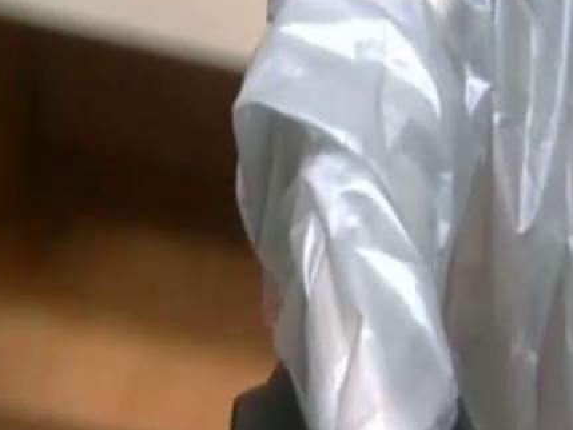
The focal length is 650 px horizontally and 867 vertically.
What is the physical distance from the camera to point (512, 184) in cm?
15.9

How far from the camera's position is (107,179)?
2.150 feet

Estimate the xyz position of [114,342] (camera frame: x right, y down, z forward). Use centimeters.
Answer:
(-13.6, 7.6, 50.8)

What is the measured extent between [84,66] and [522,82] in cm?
55.9

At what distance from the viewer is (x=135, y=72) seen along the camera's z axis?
653mm

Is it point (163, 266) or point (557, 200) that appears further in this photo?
point (163, 266)

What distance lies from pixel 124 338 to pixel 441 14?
422 millimetres

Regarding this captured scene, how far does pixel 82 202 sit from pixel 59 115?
0.087m

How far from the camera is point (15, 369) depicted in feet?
1.541

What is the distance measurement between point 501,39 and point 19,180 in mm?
556

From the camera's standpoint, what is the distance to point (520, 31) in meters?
0.155

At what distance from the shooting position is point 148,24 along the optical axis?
1.083 ft

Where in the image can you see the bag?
(367, 370)

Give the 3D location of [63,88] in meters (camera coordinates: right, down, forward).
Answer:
(-0.220, -0.091, 0.657)

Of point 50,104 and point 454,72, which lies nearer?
point 454,72

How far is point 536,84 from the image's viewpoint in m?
0.157

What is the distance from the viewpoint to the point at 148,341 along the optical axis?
51.8 centimetres

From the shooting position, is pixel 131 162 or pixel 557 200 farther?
pixel 131 162
